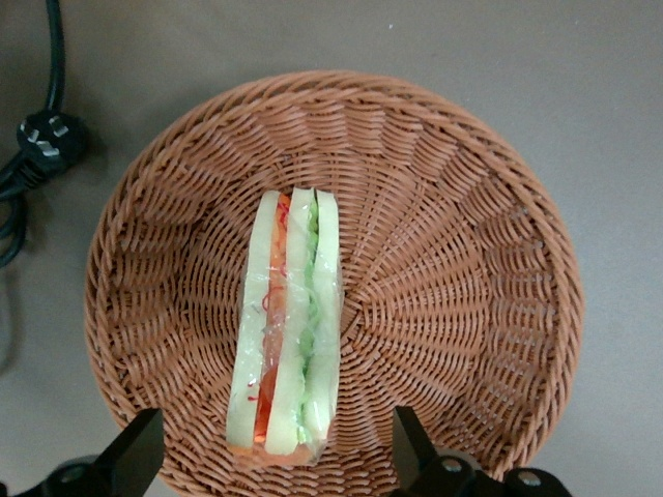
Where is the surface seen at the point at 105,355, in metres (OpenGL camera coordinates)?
(-0.138, -0.062, -0.241)

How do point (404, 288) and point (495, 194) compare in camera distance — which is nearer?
point (495, 194)

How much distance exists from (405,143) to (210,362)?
0.198 metres

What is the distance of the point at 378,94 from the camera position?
8.31 inches

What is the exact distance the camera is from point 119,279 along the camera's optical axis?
24.2 centimetres

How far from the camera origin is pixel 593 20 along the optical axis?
0.820 ft

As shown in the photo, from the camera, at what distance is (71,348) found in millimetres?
303

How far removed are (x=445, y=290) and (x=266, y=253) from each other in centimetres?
12.1

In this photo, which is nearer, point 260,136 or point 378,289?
point 260,136

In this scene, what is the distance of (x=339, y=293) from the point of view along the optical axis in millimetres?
221

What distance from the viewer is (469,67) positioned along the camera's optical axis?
0.258 m

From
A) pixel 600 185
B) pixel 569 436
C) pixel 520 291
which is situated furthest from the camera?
pixel 569 436

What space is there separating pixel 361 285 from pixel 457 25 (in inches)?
6.98

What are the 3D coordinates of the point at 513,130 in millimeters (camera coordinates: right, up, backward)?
(118, 81, -263)

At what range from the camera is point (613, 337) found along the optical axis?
283 millimetres

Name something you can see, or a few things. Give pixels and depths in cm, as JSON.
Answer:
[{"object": "sandwich", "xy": [287, 331], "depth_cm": 19.2}]

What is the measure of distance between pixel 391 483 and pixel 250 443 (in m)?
0.151

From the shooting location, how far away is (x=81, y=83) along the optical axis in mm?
270
